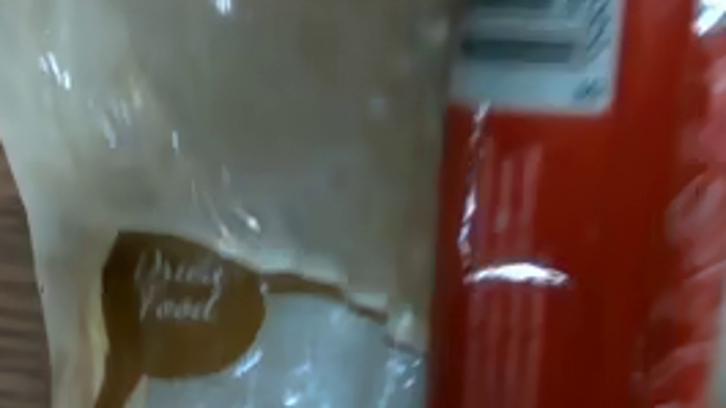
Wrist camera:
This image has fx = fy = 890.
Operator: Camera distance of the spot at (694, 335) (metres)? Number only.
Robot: 0.085
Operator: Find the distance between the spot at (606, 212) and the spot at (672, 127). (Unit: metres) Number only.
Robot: 0.009
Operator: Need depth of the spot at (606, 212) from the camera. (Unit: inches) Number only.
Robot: 3.2
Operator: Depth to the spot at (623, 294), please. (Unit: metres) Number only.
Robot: 0.084
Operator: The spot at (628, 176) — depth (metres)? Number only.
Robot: 0.080
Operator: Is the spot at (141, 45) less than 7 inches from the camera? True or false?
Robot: True.
